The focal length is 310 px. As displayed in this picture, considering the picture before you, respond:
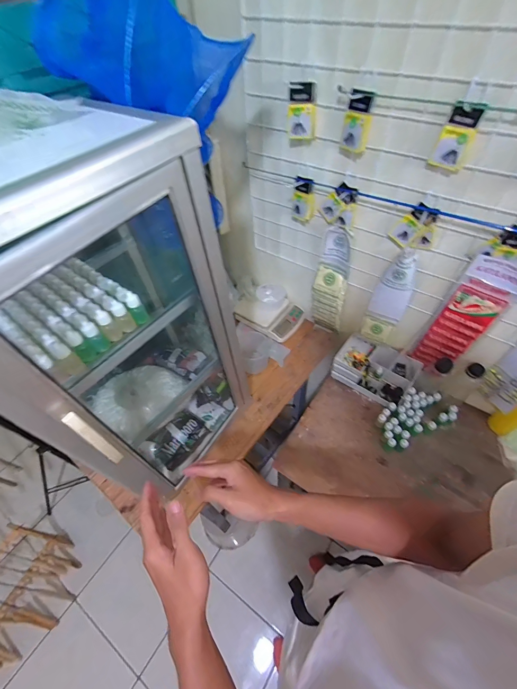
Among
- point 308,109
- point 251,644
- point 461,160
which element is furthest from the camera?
point 251,644

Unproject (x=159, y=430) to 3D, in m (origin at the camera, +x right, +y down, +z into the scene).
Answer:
(-0.235, 0.203, 0.727)

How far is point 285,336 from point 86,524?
130.8 cm

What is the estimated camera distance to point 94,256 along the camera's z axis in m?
0.612

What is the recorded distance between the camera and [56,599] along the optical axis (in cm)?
124.2

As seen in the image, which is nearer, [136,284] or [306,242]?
[136,284]

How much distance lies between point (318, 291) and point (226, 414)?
44.7cm

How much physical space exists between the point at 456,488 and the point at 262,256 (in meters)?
0.861

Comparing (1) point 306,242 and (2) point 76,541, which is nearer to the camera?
(1) point 306,242

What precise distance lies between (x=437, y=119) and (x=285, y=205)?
38.6cm

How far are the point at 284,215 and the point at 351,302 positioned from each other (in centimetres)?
32.1

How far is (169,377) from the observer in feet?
2.553

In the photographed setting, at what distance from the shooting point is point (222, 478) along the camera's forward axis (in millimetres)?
477

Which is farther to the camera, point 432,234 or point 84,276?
point 432,234

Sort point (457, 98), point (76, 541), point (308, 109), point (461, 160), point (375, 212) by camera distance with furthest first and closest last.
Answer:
point (76, 541) → point (375, 212) → point (308, 109) → point (461, 160) → point (457, 98)

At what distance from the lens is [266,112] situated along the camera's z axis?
69.9 cm

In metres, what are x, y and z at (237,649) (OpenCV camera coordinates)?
(-0.076, 1.113, 1.121)

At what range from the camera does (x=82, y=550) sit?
1.380 meters

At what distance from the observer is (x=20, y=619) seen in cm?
117.6

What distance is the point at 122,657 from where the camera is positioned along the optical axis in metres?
1.165

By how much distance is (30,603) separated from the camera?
119.6cm

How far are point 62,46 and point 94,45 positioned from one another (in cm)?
4.4

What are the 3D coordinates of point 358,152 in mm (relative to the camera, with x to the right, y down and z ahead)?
(202, -388, 621)
